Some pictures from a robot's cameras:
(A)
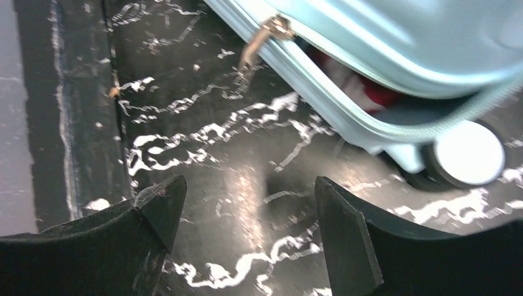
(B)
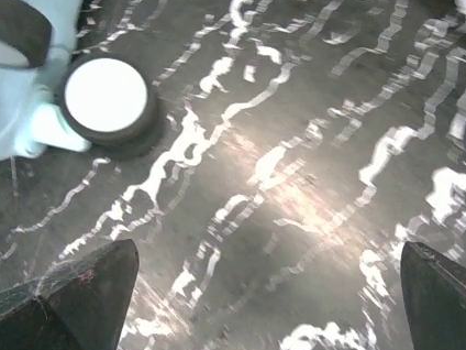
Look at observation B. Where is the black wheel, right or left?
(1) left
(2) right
(1)

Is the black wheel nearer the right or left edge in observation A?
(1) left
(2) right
(2)

